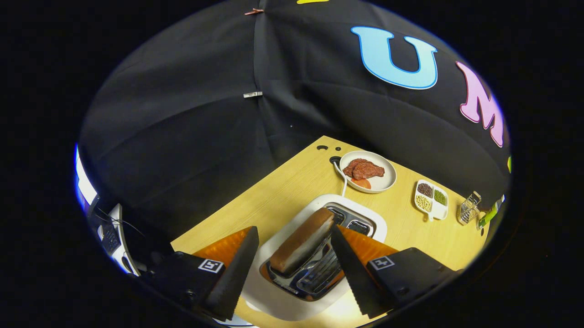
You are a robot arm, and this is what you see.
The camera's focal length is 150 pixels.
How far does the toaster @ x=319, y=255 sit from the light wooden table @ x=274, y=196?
Approx. 309 millimeters.
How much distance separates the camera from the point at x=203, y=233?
Approx. 313 millimeters.
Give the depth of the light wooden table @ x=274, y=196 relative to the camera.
Approx. 431 millimeters.
